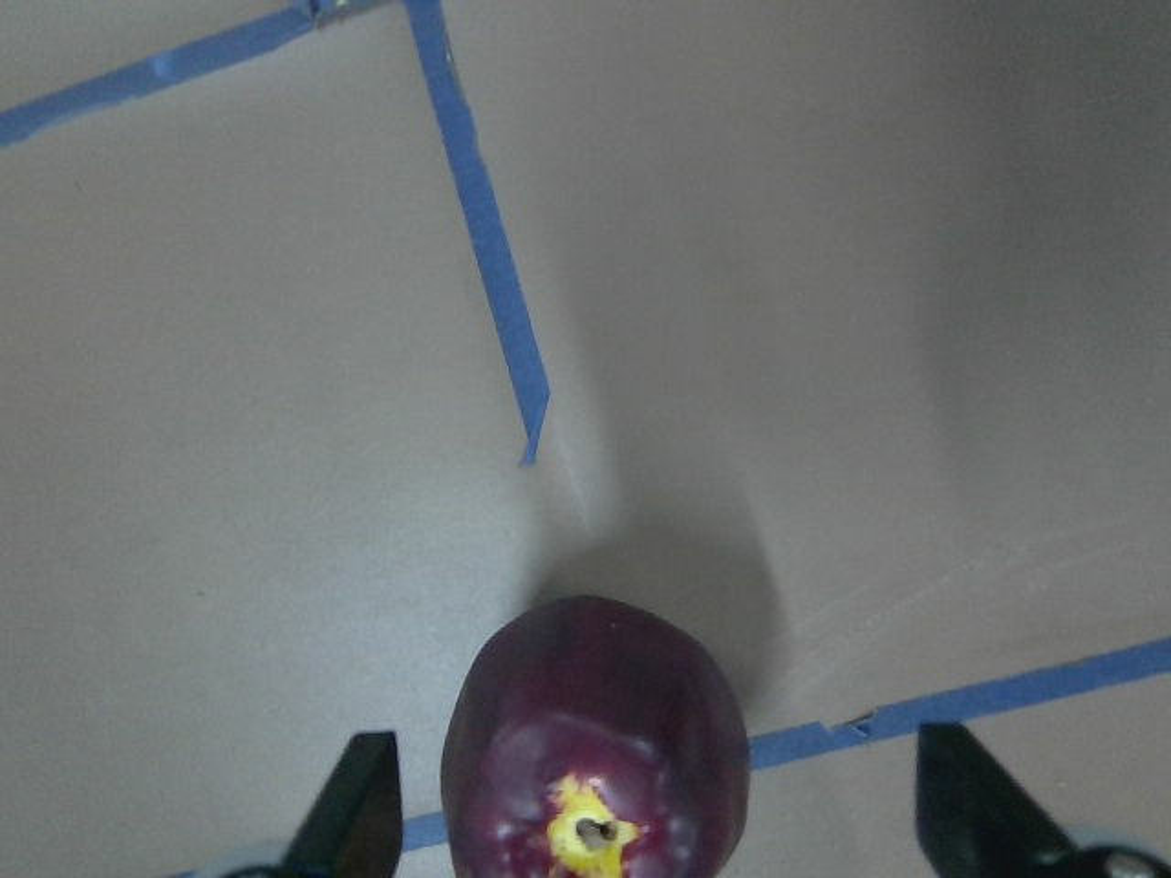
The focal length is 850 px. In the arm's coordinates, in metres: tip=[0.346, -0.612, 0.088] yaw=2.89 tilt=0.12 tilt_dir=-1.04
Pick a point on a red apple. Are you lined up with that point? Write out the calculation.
Red apple: at (595, 749)
Where the gripper would land: (654, 692)
Gap right in the picture ~ -0.013 m
Gap up in the picture ~ -0.010 m
Picture right, in the arm's axes = (cos(yaw), sin(yaw)) = (cos(2.89), sin(2.89)) = (-0.969, 0.249)
Picture up, in the arm's axes = (-sin(yaw), cos(yaw)) = (-0.249, -0.969)
Move = gap right * picture right + gap up * picture up = -0.013 * (-0.969, 0.249) + (-0.010) * (-0.249, -0.969) = (0.015, 0.006) m
Goal = tip + move = (0.346, -0.612) + (0.015, 0.006) = (0.361, -0.606) m
Distance to move = sqrt(0.015**2 + 0.006**2) = 0.016 m
Lined up (within 0.02 m)? 0.016 < 0.02, so yes
